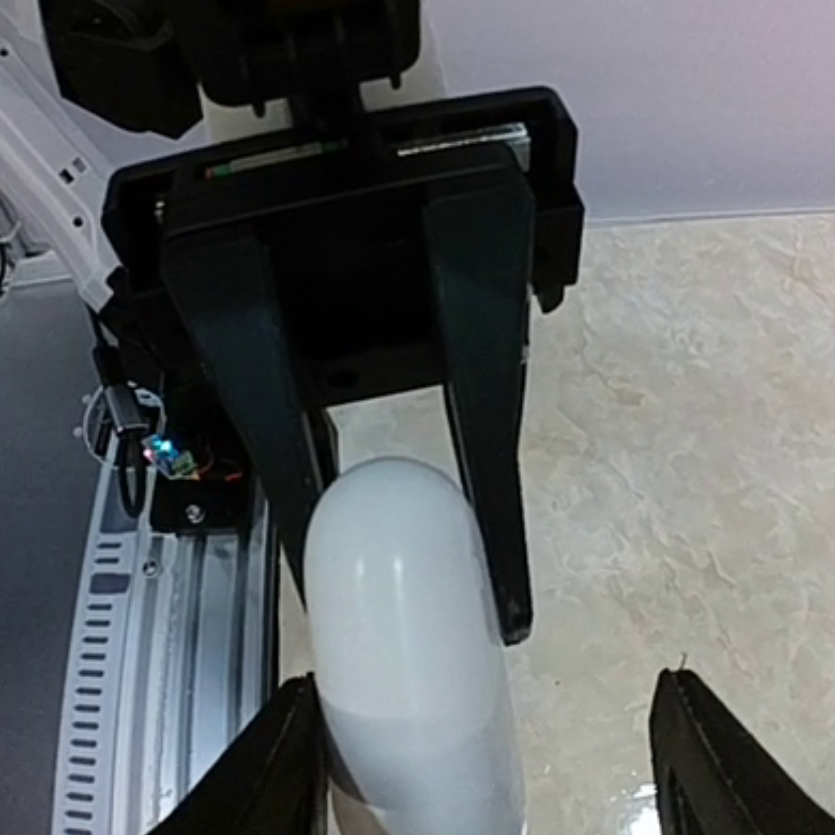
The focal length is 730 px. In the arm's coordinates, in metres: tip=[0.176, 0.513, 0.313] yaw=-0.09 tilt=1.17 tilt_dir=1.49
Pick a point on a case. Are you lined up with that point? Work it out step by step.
Case: pixel (403, 647)
Where the gripper would land if lowered straight down: (489, 712)
Gap right in the image ~ -0.010 m
Gap up in the image ~ 0.005 m
Image right, in the arm's axes = (cos(yaw), sin(yaw)) = (cos(-0.09), sin(-0.09)) = (0.996, -0.090)
Image up, in the arm's axes = (-sin(yaw), cos(yaw)) = (0.090, 0.996)
Move = gap right * image right + gap up * image up = -0.010 * (0.996, -0.090) + 0.005 * (0.090, 0.996) = (-0.010, 0.006) m
Goal = tip + move = (0.176, 0.513) + (-0.010, 0.006) = (0.166, 0.519) m
Length of the move = sqrt((-0.010)**2 + 0.006**2) = 0.012 m
Lined up (within 0.02 m)? 0.012 < 0.02, so yes
